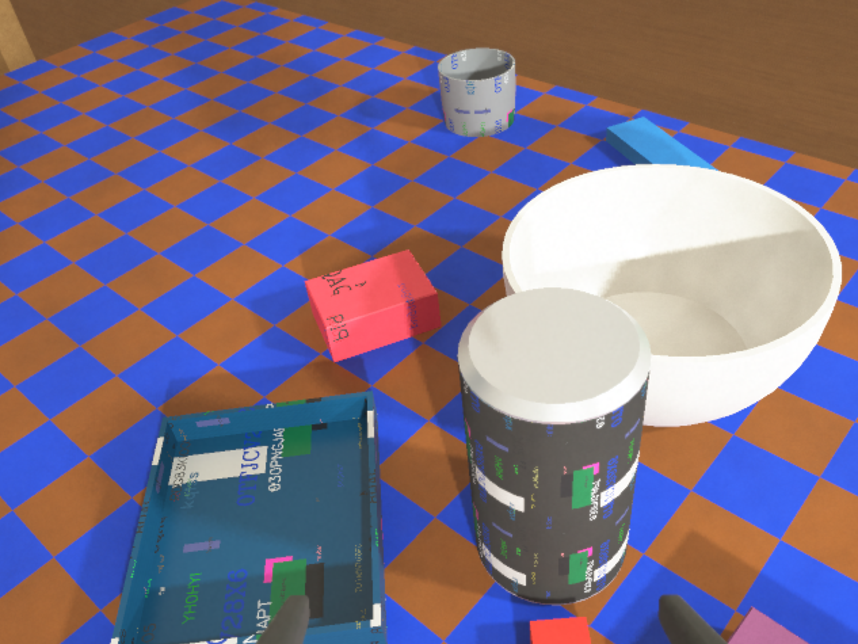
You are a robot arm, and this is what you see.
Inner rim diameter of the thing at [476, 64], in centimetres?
5.8 centimetres
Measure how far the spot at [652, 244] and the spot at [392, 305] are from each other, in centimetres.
15.5 centimetres
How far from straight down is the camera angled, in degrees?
49 degrees
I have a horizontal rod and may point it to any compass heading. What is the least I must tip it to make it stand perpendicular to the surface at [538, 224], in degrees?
5 degrees
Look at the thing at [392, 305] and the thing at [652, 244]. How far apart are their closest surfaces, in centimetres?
4.9 centimetres
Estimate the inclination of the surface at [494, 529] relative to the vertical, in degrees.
0 degrees
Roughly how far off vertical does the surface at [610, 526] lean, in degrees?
0 degrees
